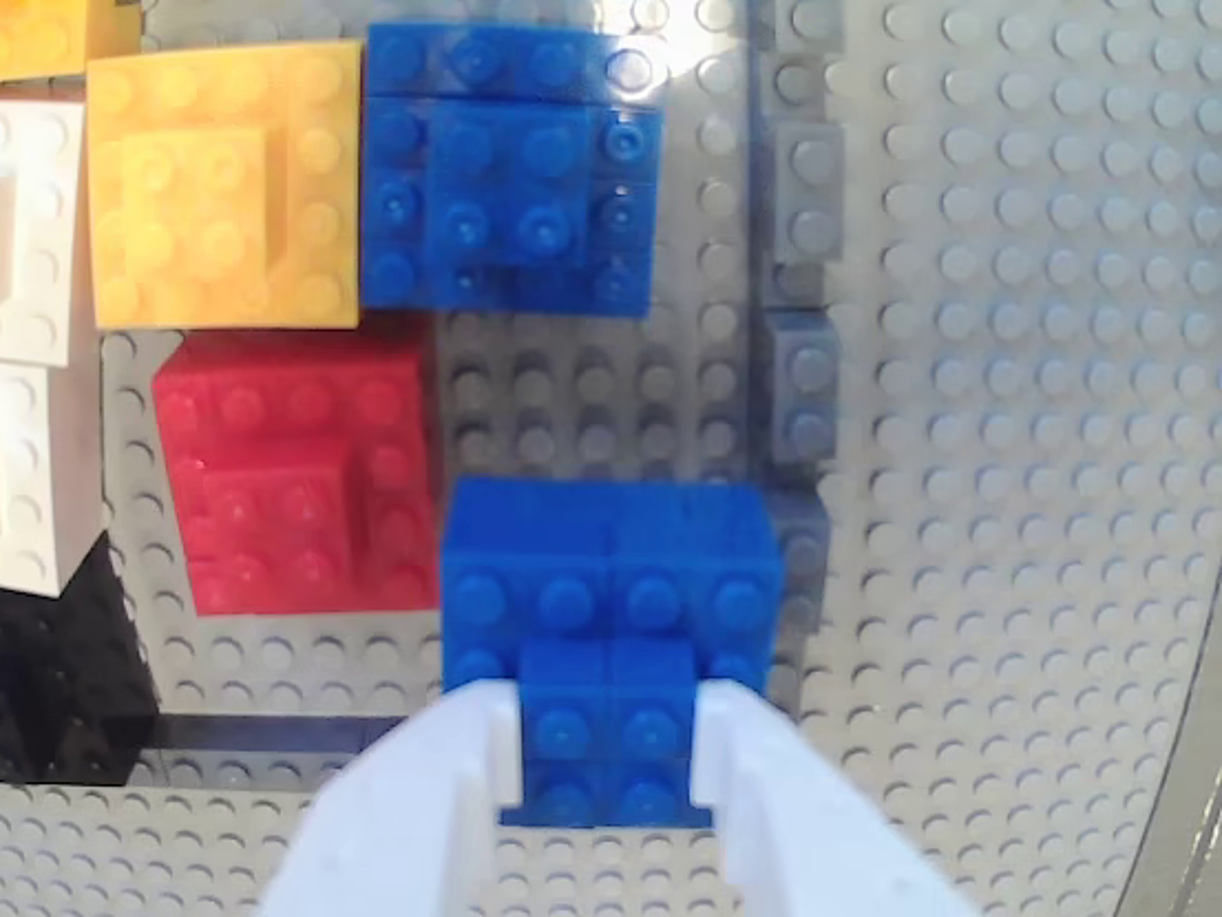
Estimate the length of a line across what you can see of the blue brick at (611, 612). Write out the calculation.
Real size ≈ 3.7 cm
Edges: (606, 825), (615, 483)
Apparent size = √((615 − 606)² + (825 − 483)²) = 342 px
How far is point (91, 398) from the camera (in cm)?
15.1
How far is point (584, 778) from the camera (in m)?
0.117
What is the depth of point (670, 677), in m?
0.115
